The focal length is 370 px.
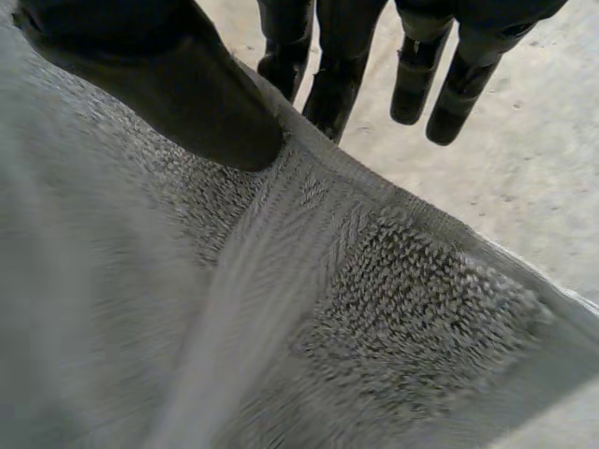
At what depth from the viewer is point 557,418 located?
0.451m

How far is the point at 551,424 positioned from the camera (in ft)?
1.476

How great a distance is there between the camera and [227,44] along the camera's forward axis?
792 mm

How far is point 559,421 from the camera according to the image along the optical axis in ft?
1.477

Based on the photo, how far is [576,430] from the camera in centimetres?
44.4

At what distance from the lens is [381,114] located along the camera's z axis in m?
0.679
